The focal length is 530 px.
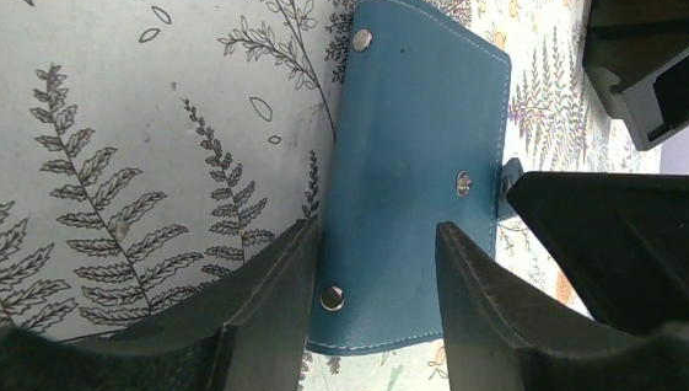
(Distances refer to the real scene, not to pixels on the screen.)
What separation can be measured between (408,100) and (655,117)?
0.30 metres

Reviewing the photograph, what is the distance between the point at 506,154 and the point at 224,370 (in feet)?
0.73

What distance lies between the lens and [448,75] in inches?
6.71

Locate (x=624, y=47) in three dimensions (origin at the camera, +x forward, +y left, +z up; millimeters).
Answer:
(334, -188, 99)

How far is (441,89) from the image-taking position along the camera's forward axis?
16.8 centimetres

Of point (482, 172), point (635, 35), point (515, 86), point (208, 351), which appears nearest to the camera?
point (208, 351)

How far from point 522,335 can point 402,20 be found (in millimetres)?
107

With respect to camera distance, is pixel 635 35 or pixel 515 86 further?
pixel 635 35

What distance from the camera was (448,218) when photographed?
17.7 cm

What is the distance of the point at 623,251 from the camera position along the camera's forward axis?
0.466ft

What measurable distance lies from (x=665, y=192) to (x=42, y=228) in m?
0.14

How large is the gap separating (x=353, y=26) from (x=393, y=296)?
8.1cm

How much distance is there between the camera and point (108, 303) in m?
0.11

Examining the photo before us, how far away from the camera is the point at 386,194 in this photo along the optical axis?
154mm

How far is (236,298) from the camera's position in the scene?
3.62 inches

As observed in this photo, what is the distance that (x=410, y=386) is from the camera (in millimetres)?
208

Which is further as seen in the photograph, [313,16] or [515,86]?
[515,86]

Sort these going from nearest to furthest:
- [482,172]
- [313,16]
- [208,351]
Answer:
[208,351] → [313,16] → [482,172]

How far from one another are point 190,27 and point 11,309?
0.213ft

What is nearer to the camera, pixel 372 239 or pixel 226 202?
pixel 226 202

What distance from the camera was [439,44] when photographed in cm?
16.5

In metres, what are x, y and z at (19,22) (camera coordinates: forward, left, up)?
(0.092, 0.055, 0.030)

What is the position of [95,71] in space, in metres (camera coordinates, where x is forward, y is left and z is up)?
(0.103, 0.048, 0.024)
